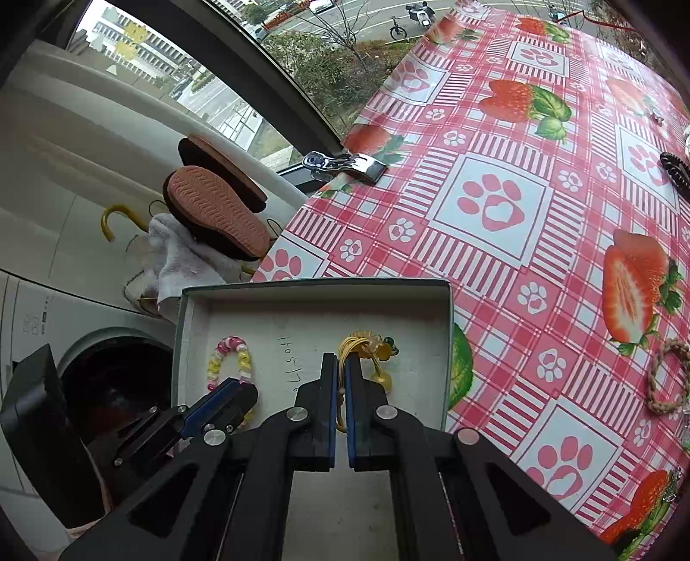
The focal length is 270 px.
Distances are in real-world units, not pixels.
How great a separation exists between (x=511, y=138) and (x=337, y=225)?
0.164 meters

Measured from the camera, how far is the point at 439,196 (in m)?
0.170

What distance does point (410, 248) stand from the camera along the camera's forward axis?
171 mm

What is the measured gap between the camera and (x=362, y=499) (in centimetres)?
13.6

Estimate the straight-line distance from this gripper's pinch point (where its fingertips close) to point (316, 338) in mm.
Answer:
51

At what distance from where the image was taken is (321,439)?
0.071 metres

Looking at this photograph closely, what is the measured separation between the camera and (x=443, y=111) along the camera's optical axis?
0.600 feet

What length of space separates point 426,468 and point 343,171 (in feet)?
0.745

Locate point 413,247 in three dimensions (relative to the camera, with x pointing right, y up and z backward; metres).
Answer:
(0.051, 0.031, -0.170)

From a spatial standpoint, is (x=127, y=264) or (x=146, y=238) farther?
(x=146, y=238)

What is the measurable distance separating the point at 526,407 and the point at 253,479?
14.2 centimetres

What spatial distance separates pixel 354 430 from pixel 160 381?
75.6cm

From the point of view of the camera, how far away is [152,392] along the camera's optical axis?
0.596 m

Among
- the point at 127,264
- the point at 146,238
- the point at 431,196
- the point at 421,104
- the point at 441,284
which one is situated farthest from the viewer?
the point at 146,238

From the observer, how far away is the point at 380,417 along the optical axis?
76mm

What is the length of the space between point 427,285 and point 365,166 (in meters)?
0.130

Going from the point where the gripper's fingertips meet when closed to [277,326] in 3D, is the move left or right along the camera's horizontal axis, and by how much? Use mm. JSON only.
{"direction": "left", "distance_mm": 46}

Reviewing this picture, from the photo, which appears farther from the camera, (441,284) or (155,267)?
(155,267)

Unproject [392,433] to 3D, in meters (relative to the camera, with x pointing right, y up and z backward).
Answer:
(0.017, -0.042, -0.071)

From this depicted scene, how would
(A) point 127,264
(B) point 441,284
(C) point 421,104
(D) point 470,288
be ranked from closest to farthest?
(B) point 441,284, (D) point 470,288, (C) point 421,104, (A) point 127,264

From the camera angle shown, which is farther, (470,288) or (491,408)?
(470,288)

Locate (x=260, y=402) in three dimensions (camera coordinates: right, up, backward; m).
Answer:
(-0.060, -0.083, -0.187)

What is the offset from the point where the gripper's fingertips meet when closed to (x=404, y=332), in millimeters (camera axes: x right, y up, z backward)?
(38, 15, -21)

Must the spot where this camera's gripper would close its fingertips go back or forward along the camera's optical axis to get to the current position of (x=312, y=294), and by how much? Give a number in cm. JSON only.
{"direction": "forward", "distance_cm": 4.0}

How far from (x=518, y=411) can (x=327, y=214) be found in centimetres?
20.2

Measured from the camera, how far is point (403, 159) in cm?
19.4

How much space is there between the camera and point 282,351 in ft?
0.616
